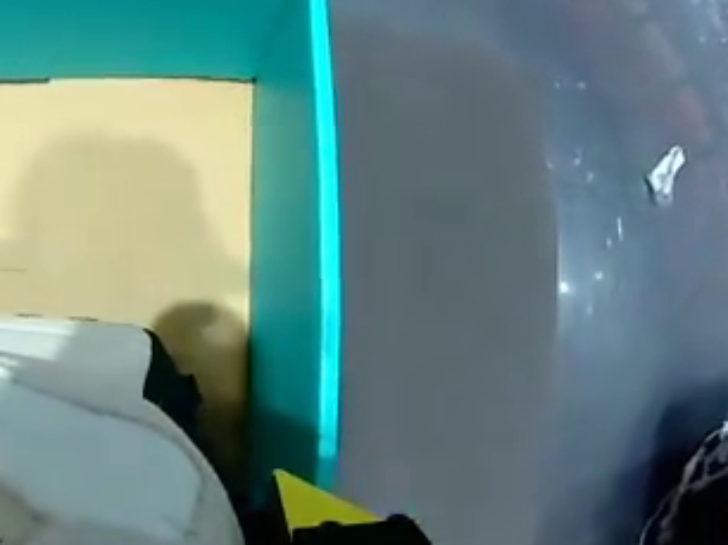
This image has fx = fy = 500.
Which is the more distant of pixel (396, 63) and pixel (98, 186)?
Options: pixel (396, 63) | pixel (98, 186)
pixel (396, 63)

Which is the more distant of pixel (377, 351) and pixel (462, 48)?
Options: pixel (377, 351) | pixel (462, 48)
pixel (462, 48)

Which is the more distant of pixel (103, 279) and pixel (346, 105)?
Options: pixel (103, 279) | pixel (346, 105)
pixel (346, 105)

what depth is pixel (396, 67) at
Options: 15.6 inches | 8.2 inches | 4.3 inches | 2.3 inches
15.6 inches

